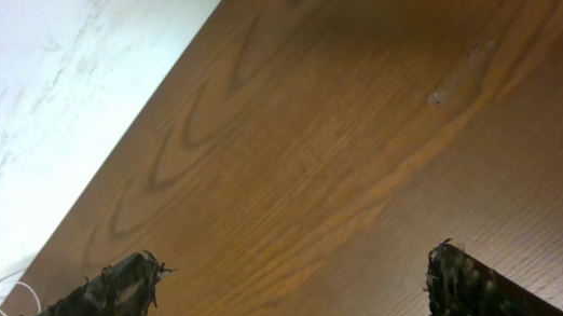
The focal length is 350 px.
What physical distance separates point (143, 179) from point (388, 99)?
0.37 metres

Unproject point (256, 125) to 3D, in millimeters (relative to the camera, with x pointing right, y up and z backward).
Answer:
(-33, 42, -453)

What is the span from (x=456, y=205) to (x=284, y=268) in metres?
0.21

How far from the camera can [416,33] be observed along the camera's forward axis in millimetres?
373

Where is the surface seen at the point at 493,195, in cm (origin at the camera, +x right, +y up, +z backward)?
(20.4, -3.6, -33.4)

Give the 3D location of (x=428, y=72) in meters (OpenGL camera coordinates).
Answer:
(0.155, 0.090, -0.366)

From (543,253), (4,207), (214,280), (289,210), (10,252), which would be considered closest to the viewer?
(543,253)

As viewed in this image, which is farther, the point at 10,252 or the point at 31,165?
the point at 10,252

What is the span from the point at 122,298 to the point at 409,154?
34.0 centimetres

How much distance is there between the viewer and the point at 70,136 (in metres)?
0.49

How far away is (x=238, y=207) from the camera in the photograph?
0.46 meters

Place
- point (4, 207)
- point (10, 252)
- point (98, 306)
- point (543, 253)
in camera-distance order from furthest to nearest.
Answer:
point (10, 252)
point (4, 207)
point (543, 253)
point (98, 306)

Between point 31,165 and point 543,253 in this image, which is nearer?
point 543,253

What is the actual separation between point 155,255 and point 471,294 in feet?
1.67

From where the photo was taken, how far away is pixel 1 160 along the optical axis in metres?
0.45

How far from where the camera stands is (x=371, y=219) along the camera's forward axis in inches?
15.07

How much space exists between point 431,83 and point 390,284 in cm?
21.6

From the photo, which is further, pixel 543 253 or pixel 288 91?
pixel 288 91

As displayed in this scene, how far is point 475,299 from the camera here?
7.2 centimetres

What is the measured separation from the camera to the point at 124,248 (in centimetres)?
54.2

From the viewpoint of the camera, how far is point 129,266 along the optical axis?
8.4 centimetres

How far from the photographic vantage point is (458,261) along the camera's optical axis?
0.265 feet

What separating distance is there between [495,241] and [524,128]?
110 mm
